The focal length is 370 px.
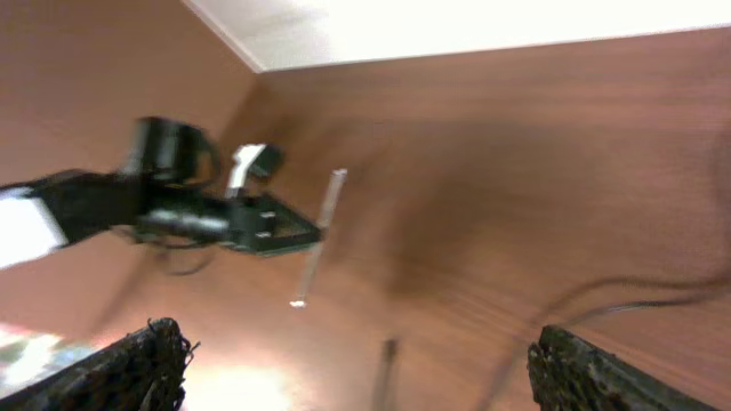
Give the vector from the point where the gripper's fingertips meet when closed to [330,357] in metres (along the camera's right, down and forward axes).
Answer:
(-0.040, 0.160, 0.375)

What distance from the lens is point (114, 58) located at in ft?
2.637

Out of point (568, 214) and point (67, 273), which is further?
point (67, 273)

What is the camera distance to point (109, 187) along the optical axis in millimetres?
349

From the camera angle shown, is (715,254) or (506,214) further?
(506,214)

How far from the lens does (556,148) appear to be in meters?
0.459

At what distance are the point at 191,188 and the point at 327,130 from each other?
0.362m

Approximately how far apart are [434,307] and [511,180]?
0.611 feet

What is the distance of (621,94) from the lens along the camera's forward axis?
0.451 m

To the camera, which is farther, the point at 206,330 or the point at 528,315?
the point at 206,330

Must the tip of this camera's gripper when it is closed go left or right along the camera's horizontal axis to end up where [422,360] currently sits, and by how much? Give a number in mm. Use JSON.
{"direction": "right", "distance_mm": 67}

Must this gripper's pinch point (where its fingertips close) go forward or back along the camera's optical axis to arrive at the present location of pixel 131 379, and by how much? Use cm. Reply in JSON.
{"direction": "back", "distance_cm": 2.0}

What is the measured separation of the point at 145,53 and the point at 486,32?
0.742 metres

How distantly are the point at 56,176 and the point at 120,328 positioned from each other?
546 millimetres

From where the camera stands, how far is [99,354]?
0.234 feet

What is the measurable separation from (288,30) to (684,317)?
80.9 centimetres

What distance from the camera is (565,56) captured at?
1.717ft

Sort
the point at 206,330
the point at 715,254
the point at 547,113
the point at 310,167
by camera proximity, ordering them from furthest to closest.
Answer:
the point at 310,167 → the point at 206,330 → the point at 547,113 → the point at 715,254

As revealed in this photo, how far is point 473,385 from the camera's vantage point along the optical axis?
0.373m

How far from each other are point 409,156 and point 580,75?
0.839 ft

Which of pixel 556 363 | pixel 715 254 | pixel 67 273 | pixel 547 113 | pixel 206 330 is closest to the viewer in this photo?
pixel 556 363

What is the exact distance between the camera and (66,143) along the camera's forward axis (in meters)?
0.775

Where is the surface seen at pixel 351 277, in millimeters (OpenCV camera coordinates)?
(-15, 103, 517)

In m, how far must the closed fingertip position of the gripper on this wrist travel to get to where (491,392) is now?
0.332

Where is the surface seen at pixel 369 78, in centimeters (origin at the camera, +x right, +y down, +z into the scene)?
(1.5, -25.2, 74.1)

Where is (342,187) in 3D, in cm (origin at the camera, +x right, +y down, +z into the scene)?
(-3.4, -2.7, 62.1)

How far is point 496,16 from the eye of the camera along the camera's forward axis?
553mm
